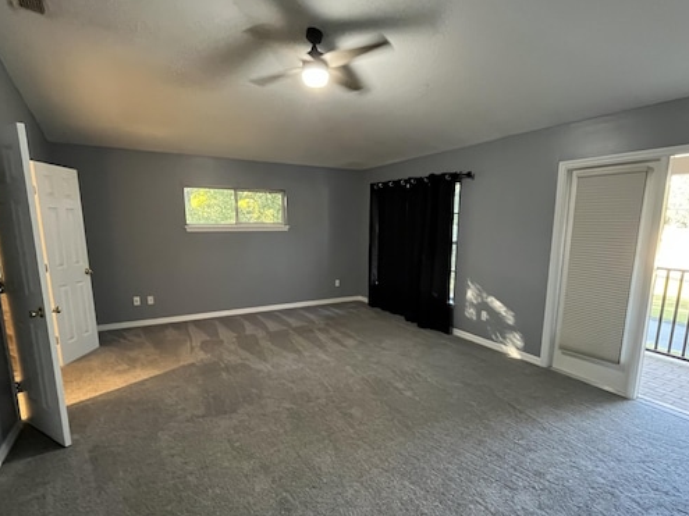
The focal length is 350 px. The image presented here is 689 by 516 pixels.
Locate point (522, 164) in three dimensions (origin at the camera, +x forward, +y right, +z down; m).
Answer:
(3.75, 1.92, -0.98)

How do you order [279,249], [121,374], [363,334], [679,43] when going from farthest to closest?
[279,249] → [363,334] → [121,374] → [679,43]

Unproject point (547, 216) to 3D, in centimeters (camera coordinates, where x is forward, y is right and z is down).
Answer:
(352, 209, -41)

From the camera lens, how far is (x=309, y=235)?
6175 mm

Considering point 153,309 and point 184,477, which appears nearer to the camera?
point 184,477

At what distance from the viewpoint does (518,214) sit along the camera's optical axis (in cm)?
380

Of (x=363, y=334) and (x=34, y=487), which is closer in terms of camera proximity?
(x=34, y=487)

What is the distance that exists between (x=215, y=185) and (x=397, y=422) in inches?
171

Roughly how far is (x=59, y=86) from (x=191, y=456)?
3.37 meters

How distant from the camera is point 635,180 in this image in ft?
9.39

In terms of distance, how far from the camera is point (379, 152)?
16.9ft

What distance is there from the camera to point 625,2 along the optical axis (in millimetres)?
1975

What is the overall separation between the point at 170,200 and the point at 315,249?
7.58ft

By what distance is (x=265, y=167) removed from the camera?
5.74 meters

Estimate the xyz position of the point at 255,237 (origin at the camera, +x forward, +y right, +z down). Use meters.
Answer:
(5.75, -1.40, -0.30)

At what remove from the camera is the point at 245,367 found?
355 centimetres

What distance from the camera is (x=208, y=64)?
3.09m

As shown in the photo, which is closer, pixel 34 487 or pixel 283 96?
pixel 34 487

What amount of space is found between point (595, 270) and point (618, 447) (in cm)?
159

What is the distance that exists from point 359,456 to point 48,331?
6.80ft

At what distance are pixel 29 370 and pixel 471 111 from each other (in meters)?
4.18

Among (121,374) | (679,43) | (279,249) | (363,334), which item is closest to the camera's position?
(679,43)

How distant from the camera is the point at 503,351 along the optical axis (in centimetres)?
395
